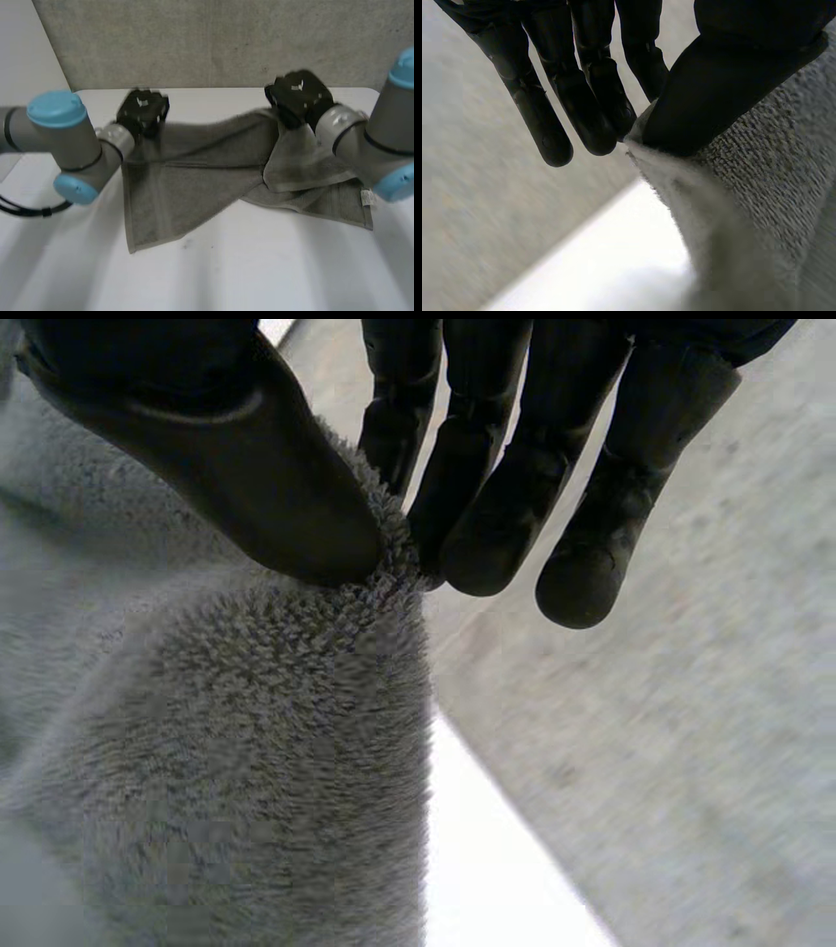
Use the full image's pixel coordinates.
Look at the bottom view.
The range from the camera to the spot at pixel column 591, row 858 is 54.0cm.
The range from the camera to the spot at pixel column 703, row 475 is 52.1cm.
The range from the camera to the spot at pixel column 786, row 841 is 46.0cm.
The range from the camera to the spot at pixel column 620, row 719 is 53.9cm.
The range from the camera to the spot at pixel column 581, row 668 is 56.5cm.
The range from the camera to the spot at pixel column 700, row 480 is 52.1cm.
